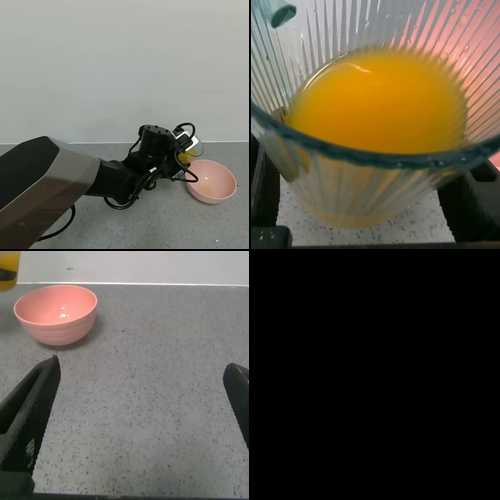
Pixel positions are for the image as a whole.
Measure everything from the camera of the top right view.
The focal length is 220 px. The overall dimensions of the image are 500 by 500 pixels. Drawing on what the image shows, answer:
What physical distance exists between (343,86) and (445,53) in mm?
51

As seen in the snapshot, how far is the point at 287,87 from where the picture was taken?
0.361ft

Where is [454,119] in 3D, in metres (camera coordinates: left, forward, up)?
(-0.033, 0.103, 0.002)

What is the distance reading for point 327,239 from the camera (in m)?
0.226

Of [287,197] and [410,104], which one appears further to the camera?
[287,197]

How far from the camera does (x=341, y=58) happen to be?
126 mm

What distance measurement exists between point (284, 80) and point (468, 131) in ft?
0.278

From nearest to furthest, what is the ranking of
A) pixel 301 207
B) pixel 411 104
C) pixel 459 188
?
pixel 459 188
pixel 411 104
pixel 301 207

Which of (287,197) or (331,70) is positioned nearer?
(331,70)

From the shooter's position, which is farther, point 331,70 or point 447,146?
point 331,70

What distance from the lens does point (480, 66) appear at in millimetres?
96

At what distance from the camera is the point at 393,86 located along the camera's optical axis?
0.117 m

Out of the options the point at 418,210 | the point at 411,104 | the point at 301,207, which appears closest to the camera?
the point at 411,104

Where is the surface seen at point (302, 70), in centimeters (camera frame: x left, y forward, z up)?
(4.0, 11.6, 2.9)

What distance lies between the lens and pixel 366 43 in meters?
0.124

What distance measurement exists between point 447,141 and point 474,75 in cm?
2.8

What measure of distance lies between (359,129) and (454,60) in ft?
0.171

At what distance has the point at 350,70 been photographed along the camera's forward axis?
4.86 inches

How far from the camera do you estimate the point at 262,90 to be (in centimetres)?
8.8

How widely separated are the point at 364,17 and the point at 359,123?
55 millimetres

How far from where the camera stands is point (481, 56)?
0.312 ft

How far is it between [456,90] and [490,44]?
21 mm

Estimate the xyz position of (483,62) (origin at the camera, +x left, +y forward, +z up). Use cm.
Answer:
(-4.1, 9.4, 2.4)
